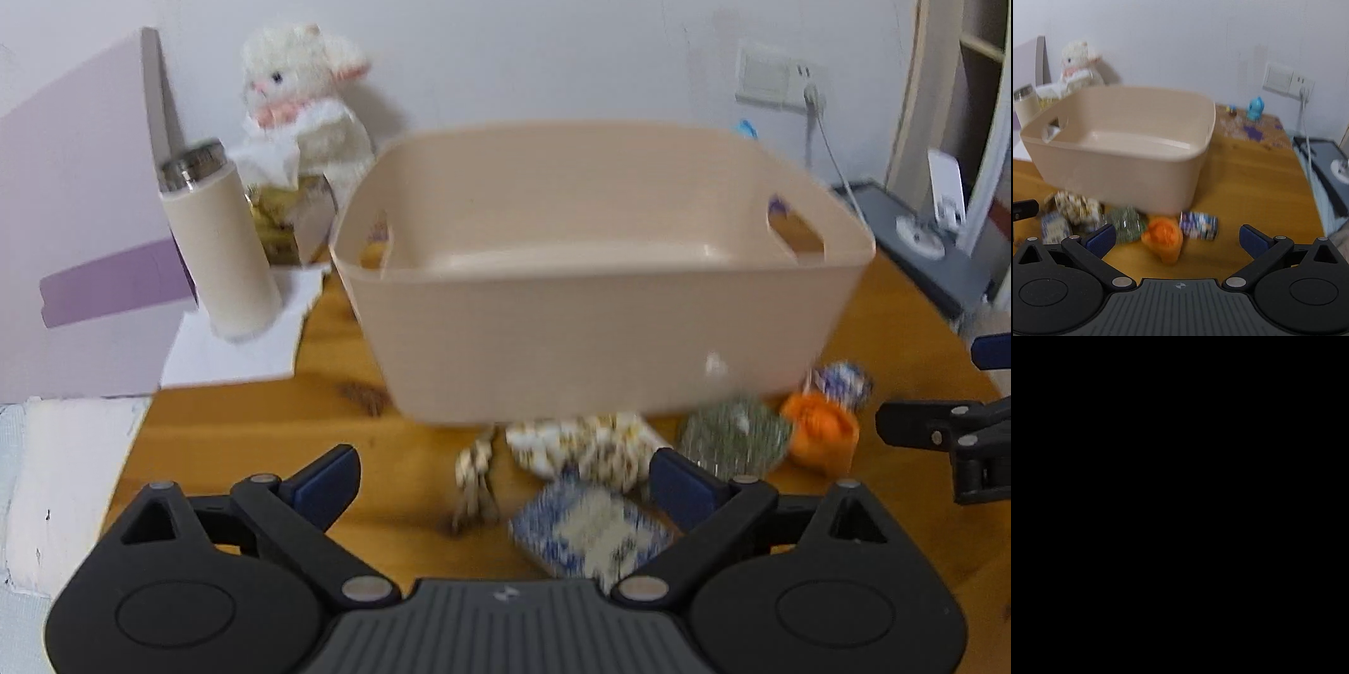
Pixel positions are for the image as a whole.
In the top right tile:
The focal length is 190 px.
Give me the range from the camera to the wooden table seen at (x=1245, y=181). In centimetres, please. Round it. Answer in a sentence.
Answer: From where the picture was taken, the wooden table seen at (x=1245, y=181) is about 34 centimetres away.
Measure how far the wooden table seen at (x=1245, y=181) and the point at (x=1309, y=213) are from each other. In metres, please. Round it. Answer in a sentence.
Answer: Between the wooden table seen at (x=1245, y=181) and the point at (x=1309, y=213), the distance is 0.14 metres.
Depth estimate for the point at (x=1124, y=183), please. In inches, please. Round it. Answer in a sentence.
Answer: From where the picture was taken, the point at (x=1124, y=183) is about 9 inches away.
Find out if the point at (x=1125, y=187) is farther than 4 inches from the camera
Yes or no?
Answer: Yes.
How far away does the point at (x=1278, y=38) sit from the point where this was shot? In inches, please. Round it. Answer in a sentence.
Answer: The point at (x=1278, y=38) is at a depth of 16 inches.
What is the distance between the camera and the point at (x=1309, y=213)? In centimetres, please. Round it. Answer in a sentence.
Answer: In camera coordinates, the point at (x=1309, y=213) has a depth of 29 centimetres.
